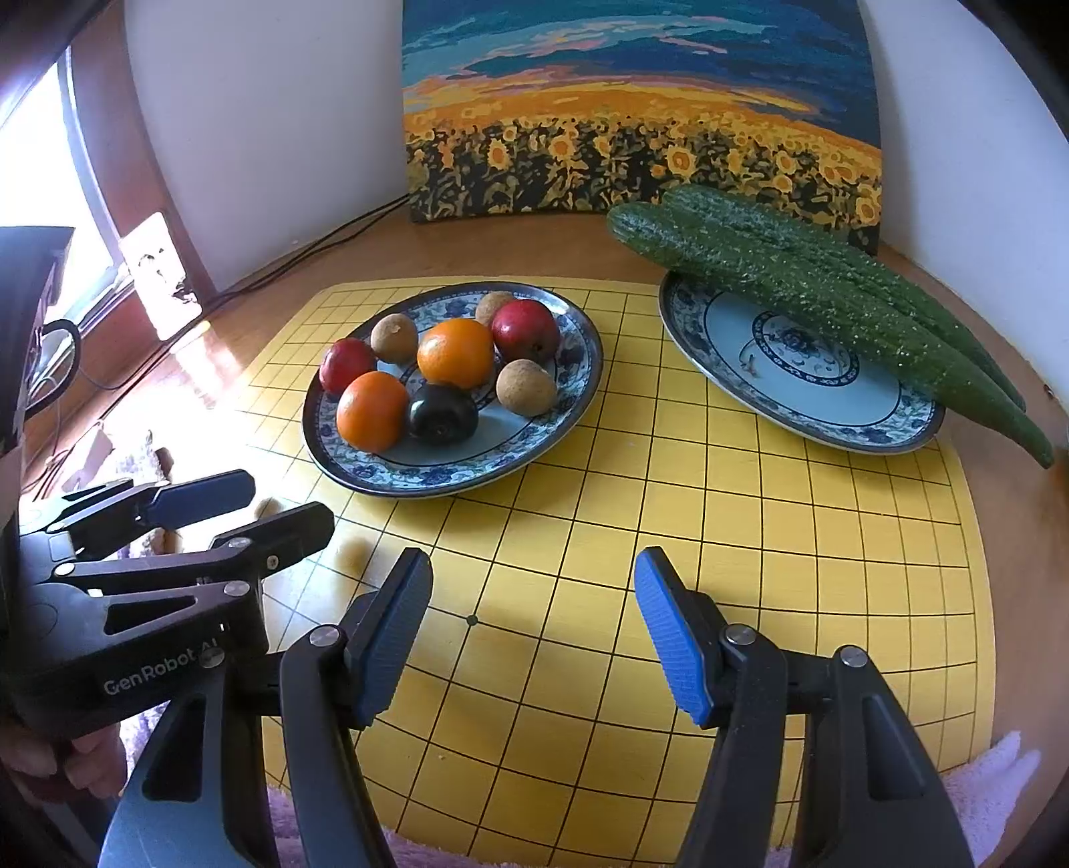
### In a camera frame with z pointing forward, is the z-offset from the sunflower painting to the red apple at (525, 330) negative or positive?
negative

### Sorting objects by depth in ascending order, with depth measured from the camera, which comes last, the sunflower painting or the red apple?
the sunflower painting

